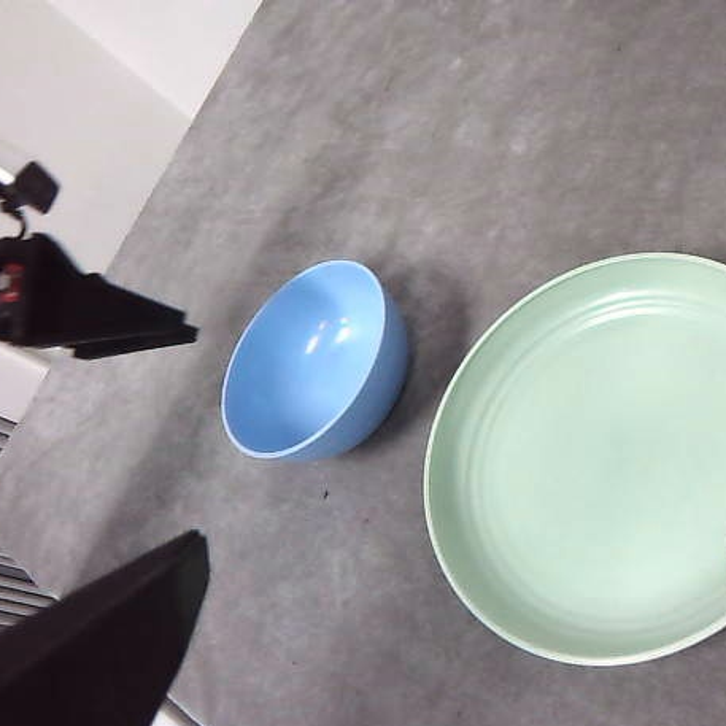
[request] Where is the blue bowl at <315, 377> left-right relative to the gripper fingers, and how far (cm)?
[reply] left: 10.7
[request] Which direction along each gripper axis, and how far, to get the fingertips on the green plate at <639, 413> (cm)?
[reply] right: 8.2, down: 7.0 and forward: 21.4
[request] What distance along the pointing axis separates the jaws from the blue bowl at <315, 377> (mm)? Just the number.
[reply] 358
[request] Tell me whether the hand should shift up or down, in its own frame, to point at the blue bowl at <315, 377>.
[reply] down
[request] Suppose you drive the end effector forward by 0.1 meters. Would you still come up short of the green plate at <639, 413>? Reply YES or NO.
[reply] YES
